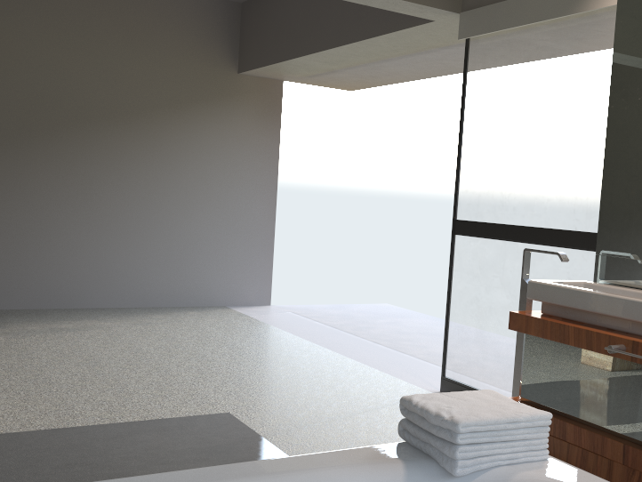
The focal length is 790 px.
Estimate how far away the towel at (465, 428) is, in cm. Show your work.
Edges: (398, 432), (552, 421)
Actual size ≈ 42.4 cm
Size in pixels = √((552 - 398)² + (432 - 421)²) = 154 px
Distance = focal length · actual size / size in pixels = 790 · 42.4 / 154 = 217.5 cm
